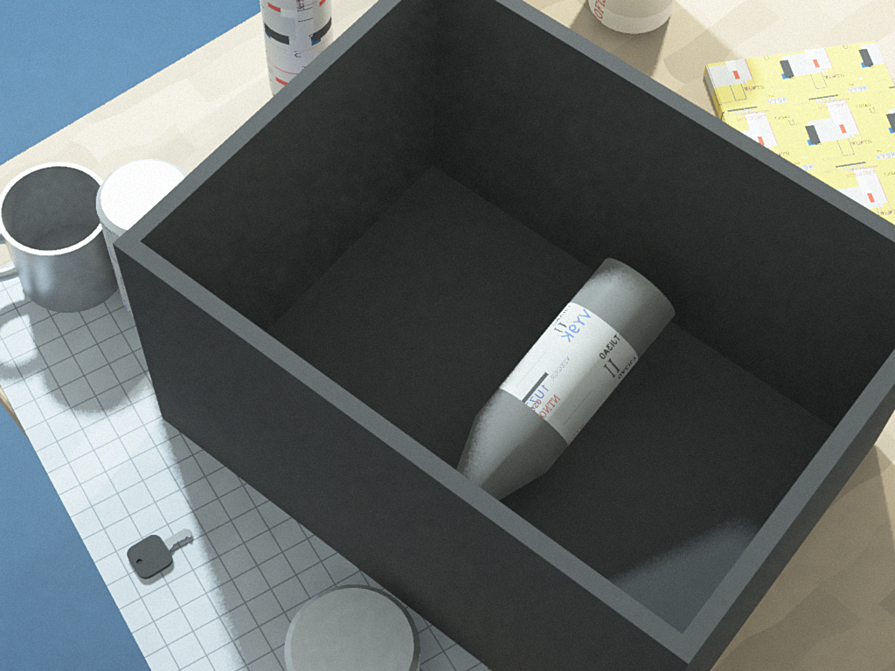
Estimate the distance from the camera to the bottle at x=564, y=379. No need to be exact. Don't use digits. One thousand twenty millimetres.
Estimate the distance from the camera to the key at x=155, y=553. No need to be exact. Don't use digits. One thousand thirty-nine millimetres.
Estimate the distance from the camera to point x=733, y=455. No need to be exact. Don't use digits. One thousand eighty-eight millimetres.
